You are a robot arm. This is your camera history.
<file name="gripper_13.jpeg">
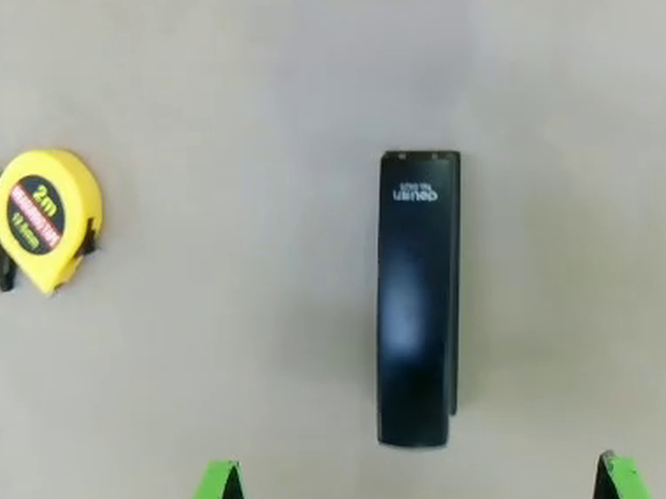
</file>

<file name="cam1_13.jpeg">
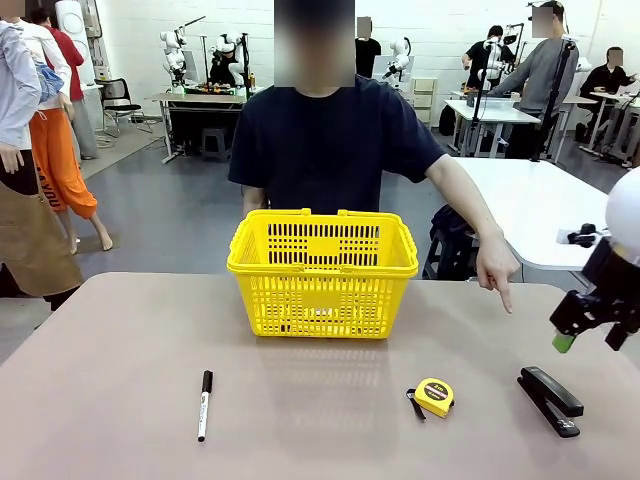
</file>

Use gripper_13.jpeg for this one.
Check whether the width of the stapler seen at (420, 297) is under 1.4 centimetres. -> no
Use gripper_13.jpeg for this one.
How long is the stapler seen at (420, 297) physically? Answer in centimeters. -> approximately 11.4 centimetres
